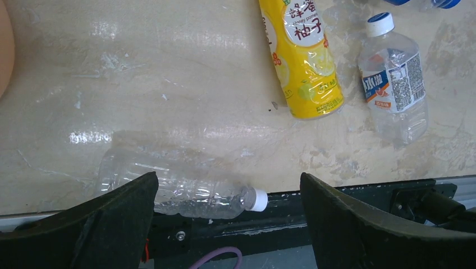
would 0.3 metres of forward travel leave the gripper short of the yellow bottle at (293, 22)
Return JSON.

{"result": false}

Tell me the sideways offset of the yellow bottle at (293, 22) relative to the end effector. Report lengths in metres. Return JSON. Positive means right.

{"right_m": 0.062}

